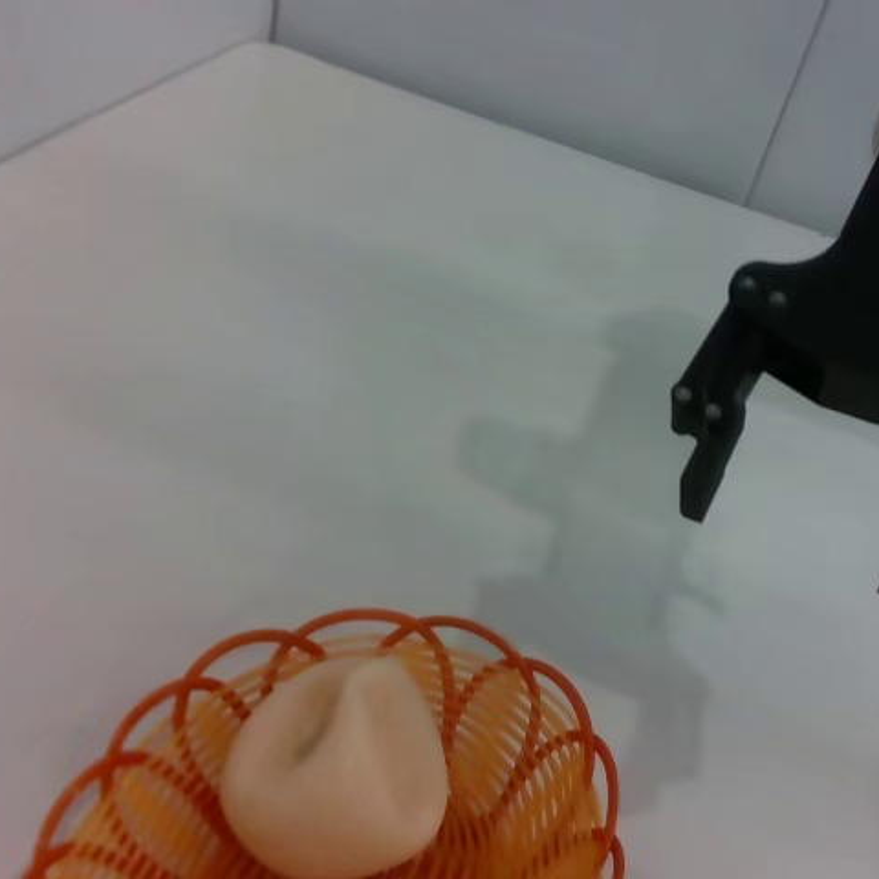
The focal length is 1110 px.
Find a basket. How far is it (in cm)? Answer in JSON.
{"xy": [552, 779], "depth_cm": 32.4}
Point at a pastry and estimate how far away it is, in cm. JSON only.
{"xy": [336, 771], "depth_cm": 28.1}
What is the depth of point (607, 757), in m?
0.317
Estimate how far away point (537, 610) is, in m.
0.425
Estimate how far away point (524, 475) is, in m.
0.493
